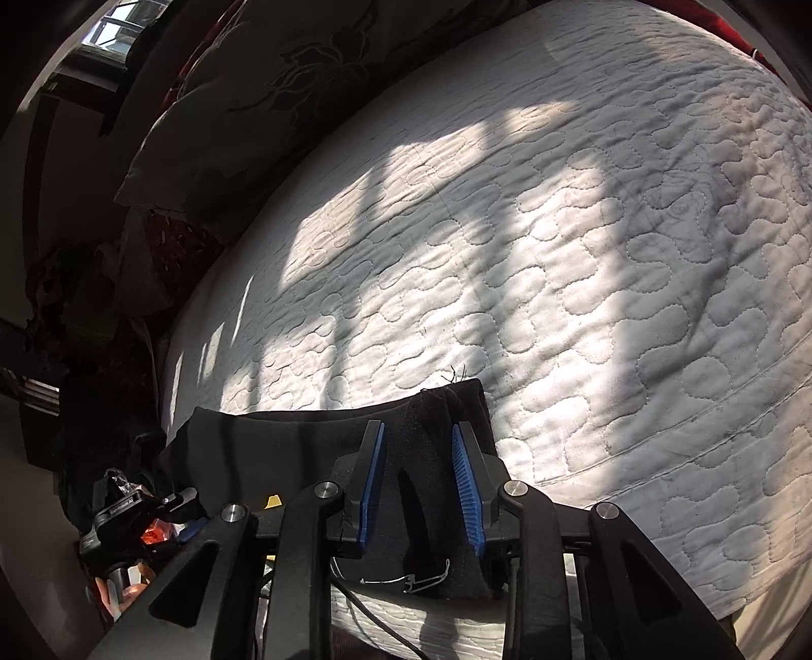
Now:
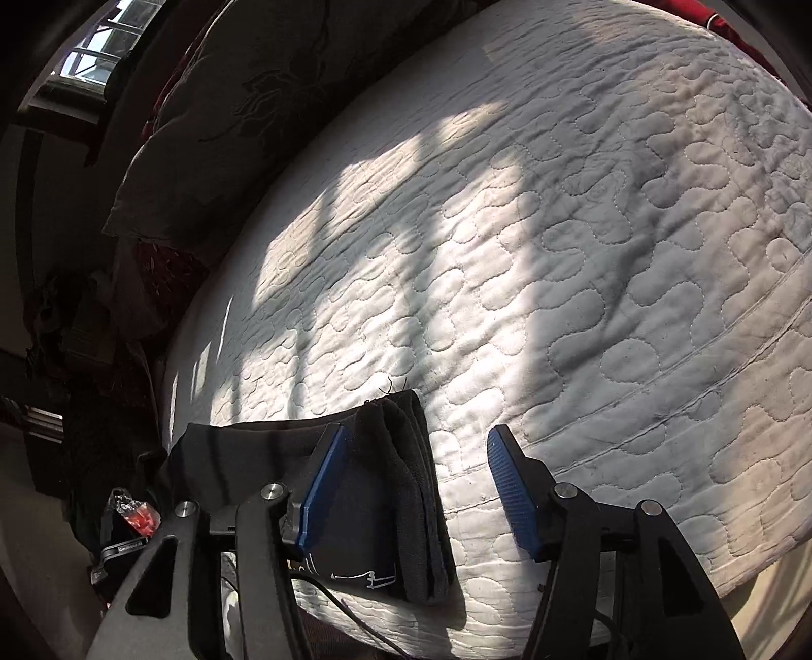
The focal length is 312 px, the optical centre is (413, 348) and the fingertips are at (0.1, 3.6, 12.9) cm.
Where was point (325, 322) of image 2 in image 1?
[373, 311]
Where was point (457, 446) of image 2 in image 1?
[529, 455]
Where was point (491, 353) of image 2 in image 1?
[574, 359]
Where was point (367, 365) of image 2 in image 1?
[426, 362]
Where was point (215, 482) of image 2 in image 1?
[226, 472]
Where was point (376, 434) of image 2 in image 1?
[435, 428]
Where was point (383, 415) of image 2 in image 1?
[447, 409]
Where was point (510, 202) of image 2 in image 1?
[593, 205]
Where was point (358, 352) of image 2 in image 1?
[415, 347]
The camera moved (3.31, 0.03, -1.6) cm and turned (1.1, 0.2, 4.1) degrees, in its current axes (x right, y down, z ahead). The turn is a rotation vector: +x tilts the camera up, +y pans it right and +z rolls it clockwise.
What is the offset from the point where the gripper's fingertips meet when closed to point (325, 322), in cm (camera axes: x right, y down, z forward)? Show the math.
Same point in image 1: (373, 311)
Lens distortion: small
With the camera's turn undone = (373, 311) rotated by (-1.1, -0.2, -4.1) degrees = (370, 320)
Parallax in x = 370 − 325 = 45 px
Pixels from centre = 370 − 413 = -43 px
Depth = (focal length × move right − pixels from centre × move ahead) / parallax = (312 × 3.31 − (-43) × (-1.6)) / 45 = (1032.72 − 68.8) / 45 = 963.92 / 45 = 21.4 cm
Right of the camera ≈ -6.3 cm
Down from the camera ≈ -1.8 cm
From the fingertips = (right, down, depth) − fingertips = (-6.3, -1.8, 21.4) − (0.1, 3.6, 12.9) = (-6.4, -5.4, 8.5) cm
Between the fingers? no
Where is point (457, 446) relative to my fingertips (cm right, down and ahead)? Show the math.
Same point in image 1: (529, 455)
Lens distortion: too large to triangulate
Estimated depth ≈ 13.3 cm
Right of the camera = (x − centre x) × depth / focal length = (457 − 413) × 13.3 / 312 = 1.9 cm
Down from the camera = (y − centre y) × depth / focal length = (446 − 348) × 13.3 / 312 = 4.2 cm
From the fingertips = (right, down, depth) − fingertips = (1.9, 4.2, 13.3) − (0.1, 3.6, 12.9) = (1.8, 0.6, 0.4) cm
Between the fingers? yes
